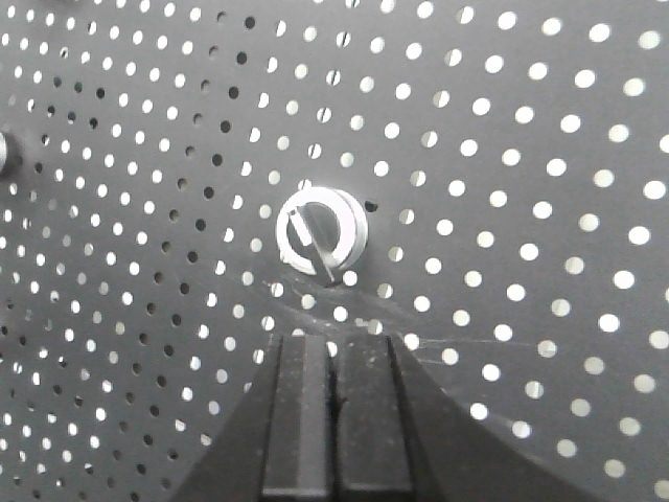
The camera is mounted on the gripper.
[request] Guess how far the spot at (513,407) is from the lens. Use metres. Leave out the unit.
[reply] 0.195
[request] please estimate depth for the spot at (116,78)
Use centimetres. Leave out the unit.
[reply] 27.0
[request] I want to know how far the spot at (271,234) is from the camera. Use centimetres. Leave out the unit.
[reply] 23.5
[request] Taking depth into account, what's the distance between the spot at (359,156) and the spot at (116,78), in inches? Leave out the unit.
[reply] 5.6
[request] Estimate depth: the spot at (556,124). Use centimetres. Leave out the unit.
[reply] 18.8
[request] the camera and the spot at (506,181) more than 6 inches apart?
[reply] yes
